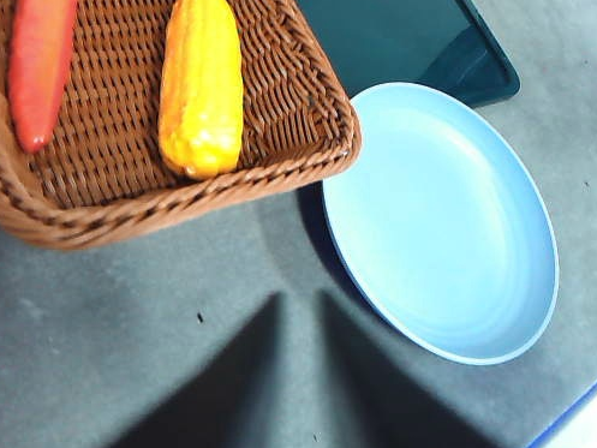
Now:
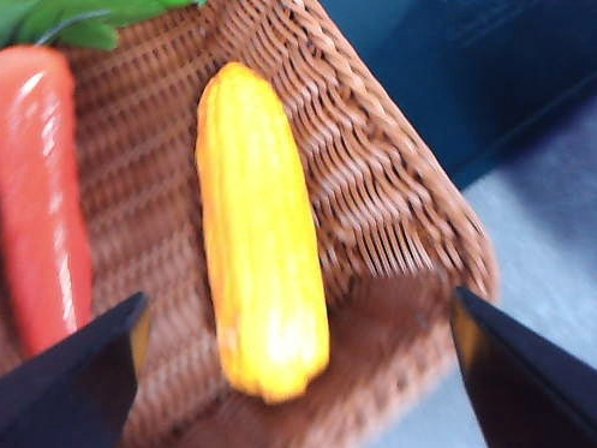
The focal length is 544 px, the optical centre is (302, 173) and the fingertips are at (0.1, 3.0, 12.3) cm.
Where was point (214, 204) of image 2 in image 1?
[177, 49]
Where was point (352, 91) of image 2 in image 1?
[285, 16]
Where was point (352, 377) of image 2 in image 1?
[252, 167]
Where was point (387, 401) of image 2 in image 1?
[274, 177]
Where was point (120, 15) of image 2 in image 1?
out of view
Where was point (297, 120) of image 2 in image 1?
[242, 37]
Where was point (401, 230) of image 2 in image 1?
[301, 115]
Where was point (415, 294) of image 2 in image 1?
[302, 151]
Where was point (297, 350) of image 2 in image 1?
[218, 139]
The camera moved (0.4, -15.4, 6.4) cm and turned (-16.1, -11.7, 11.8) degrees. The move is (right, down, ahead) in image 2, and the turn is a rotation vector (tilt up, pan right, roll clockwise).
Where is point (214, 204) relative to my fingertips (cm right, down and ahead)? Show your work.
Same point in image 1: (177, 49)
Lens distortion: small
With the camera's turn undone = (177, 49) rotated by (16.1, 11.7, -11.8) degrees = (243, -100)
Shift in y = -100 - 204 = -304 px
Pixels from centre = -100 - 173 = -273 px
Depth = (focal length × move down - pixels from centre × move ahead) / shift = (544 × (-15.4) - (-273) × 6.4) / (-304) = (-8377.6 - (-1747.2)) / (-304) = -6630.4 / (-304) = 21.8 cm
Right of the camera = (x - centre x) × depth / focal length = (214 - 302) × 21.8 / 544 = -3.5 cm
Down from the camera = (y - centre y) × depth / focal length = (204 - 173) × 21.8 / 544 = 1.2 cm
From the fingertips = (right, down, depth) - fingertips = (-3.5, 1.2, 21.8) - (0.1, 3.0, 12.3) = (-3.6, -1.8, 9.5) cm
Would the fingertips close on that exact spot? no
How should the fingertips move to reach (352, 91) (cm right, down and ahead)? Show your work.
Same point in image 1: (285, 16)
Lens distortion: small
With the camera's turn undone = (285, 16) rotated by (16.1, 11.7, -11.8) degrees = (348, -175)
Shift in y = -175 - 91 = -266 px
Pixels from centre = -175 - 173 = -348 px
Depth = (focal length × move down - pixels from centre × move ahead) / shift = (544 × (-15.4) - (-348) × 6.4) / (-266) = (-8377.6 - (-2227.2)) / (-266) = -6150.4 / (-266) = 23.1 cm
Right of the camera = (x - centre x) × depth / focal length = (352 - 302) × 23.1 / 544 = 2.1 cm
Down from the camera = (y - centre y) × depth / focal length = (91 - 173) × 23.1 / 544 = -3.5 cm
From the fingertips = (right, down, depth) - fingertips = (2.1, -3.5, 23.1) - (0.1, 3.0, 12.3) = (2.0, -6.5, 10.8) cm
Would the fingertips close on that exact spot? no
